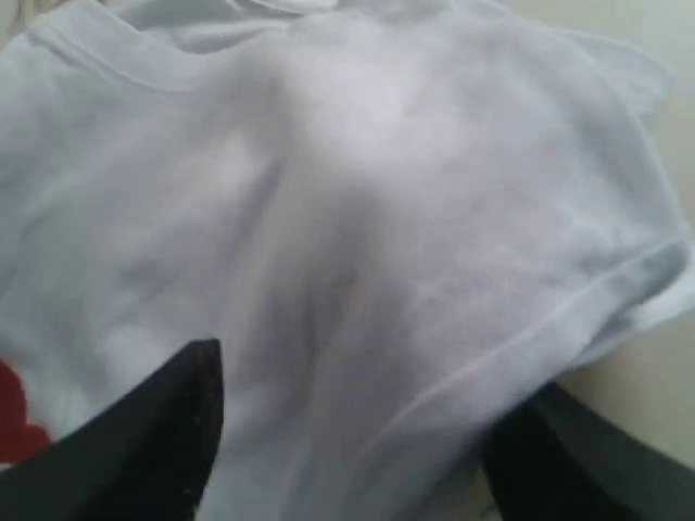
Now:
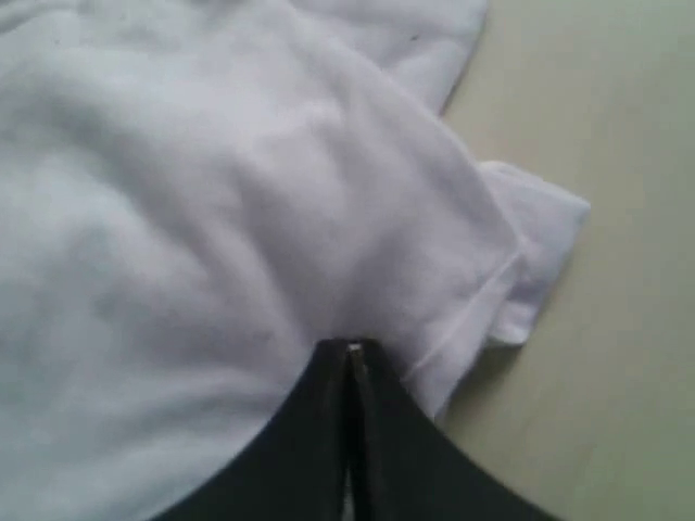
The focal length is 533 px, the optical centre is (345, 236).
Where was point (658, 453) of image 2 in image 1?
out of view
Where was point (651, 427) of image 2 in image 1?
out of view
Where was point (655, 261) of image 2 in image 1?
out of view
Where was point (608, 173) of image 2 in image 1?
out of view
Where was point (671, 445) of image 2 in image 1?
out of view
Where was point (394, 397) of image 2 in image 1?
on the gripper
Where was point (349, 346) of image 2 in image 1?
on the gripper
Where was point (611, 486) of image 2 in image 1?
out of view
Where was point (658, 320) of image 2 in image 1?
out of view
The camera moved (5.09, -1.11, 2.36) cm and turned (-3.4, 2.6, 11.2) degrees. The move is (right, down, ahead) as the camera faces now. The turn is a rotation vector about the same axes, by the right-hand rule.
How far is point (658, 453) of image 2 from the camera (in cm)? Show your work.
Match in image 1: out of view, so can't triangulate
Depth by eye ≈ 12.5 cm
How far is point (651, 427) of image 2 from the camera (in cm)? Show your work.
Match in image 1: out of view, so can't triangulate
Depth by eye ≈ 12.6 cm
